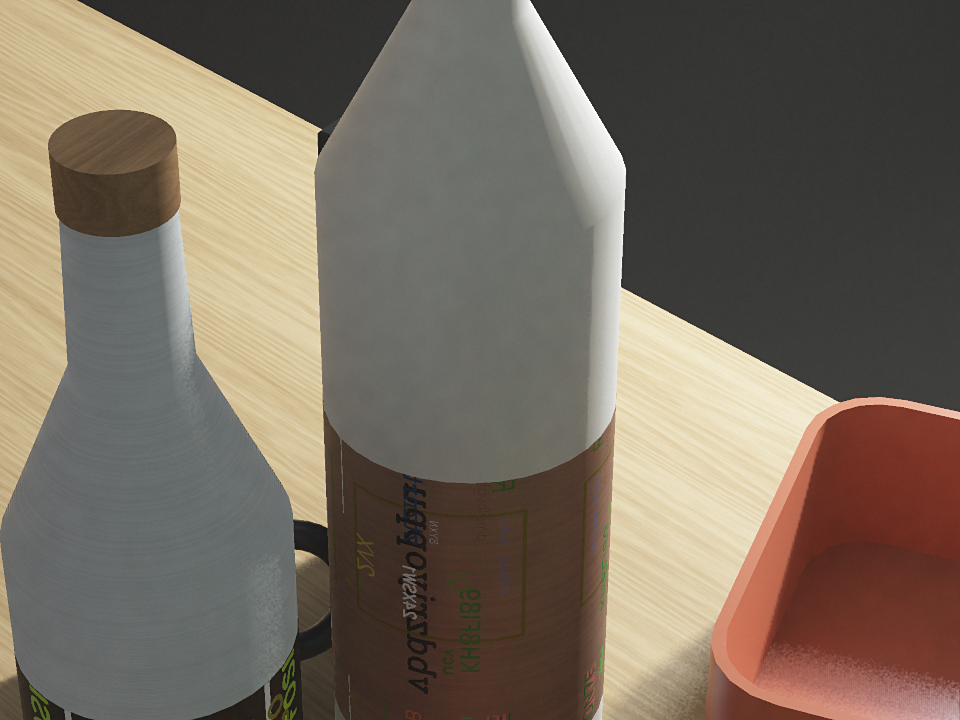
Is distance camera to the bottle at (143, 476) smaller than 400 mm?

no

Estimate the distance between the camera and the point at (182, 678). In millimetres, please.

around 649 mm

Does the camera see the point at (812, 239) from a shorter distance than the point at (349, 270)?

no

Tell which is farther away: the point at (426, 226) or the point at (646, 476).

the point at (646, 476)

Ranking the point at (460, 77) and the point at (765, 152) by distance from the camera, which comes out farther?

the point at (765, 152)

